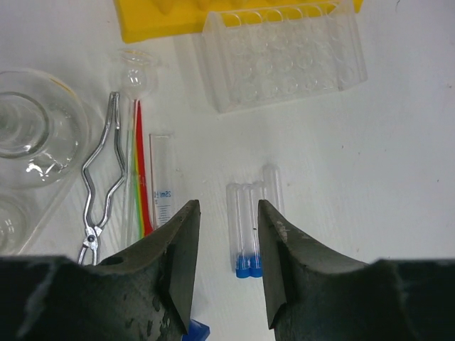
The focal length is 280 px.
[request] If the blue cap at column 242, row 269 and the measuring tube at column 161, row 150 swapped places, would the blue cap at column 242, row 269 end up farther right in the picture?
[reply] no
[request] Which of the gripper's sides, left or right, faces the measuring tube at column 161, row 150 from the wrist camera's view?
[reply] left
